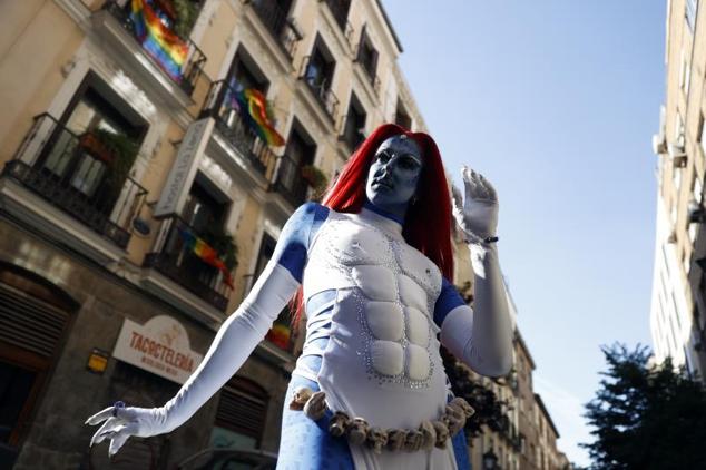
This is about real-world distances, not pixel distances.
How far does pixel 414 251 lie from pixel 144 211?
26.6 feet

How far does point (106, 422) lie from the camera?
1541 mm

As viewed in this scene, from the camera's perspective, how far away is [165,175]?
938 cm

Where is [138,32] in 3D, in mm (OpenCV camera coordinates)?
(-3974, -3747, 8867)

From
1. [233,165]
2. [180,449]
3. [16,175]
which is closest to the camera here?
[16,175]

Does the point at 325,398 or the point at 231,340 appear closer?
the point at 325,398

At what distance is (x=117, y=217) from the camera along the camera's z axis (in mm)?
8242

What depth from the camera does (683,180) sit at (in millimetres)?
17375

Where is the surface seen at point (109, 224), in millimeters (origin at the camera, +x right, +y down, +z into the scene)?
(-4032, -175, 7926)

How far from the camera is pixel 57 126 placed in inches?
289

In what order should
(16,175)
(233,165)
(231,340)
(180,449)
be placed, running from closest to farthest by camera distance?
(231,340) < (16,175) < (180,449) < (233,165)

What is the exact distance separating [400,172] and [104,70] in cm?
835

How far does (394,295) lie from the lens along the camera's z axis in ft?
5.28

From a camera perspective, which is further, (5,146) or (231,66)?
(231,66)

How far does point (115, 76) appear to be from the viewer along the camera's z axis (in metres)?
8.60

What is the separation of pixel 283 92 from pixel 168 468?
968 centimetres

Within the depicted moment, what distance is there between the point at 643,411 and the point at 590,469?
2208mm

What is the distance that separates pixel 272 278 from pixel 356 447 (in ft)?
2.42

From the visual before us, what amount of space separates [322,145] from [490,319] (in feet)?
45.3

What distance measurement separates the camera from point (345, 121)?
16469 millimetres

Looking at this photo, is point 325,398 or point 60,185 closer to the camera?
point 325,398

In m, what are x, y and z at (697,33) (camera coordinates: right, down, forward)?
(10.15, -5.92, 14.09)

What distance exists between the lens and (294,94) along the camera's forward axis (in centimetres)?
1396
